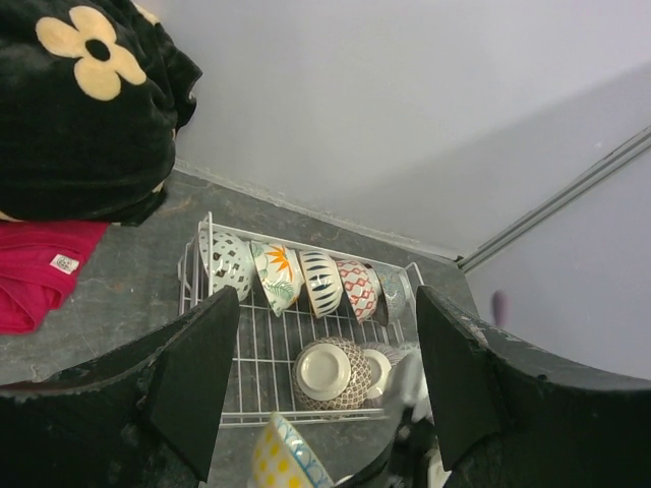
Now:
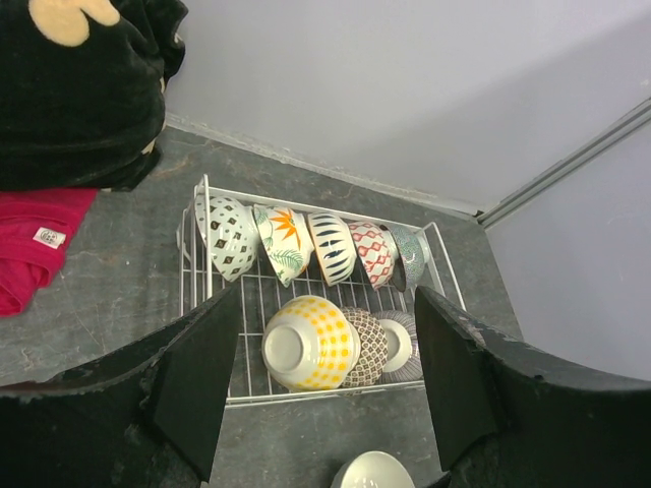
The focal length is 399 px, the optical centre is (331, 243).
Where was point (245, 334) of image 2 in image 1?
[238, 360]
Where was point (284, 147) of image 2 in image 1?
[278, 192]
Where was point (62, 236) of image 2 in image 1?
[76, 263]
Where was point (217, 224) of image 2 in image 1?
[218, 255]
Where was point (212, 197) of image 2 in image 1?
[214, 232]
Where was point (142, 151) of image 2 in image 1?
[153, 191]
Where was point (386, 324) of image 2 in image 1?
[369, 353]
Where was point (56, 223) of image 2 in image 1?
[71, 251]
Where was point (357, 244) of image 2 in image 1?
[344, 279]
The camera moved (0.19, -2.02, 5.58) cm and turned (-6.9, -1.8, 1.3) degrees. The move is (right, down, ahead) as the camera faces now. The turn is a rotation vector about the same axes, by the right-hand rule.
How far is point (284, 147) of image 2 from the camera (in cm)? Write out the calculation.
Same point in image 1: (278, 192)
Lens distortion: small
Without the rotation = (278, 192) rotated by (6.9, 1.8, -1.3) degrees = (288, 144)
Shift in x = 288 - 284 = 4 px, too small to triangulate
Depth by eye ~ 74.6 cm
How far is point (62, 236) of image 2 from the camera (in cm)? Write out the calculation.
Same point in image 1: (76, 263)
Lens distortion: small
Without the rotation = (76, 263) rotated by (6.9, 1.8, -1.3) degrees = (93, 221)
Shift in x = 93 - 62 = 31 px
Pixels from centre = 93 - 331 = -238 px
Depth = (focal length * move right - pixels from centre * move ahead) / shift = (399 * 0.19 - (-238) * 5.58) / 31 = (75.81 - (-1328.04)) / 31 = 1403.85 / 31 = 45.3 cm
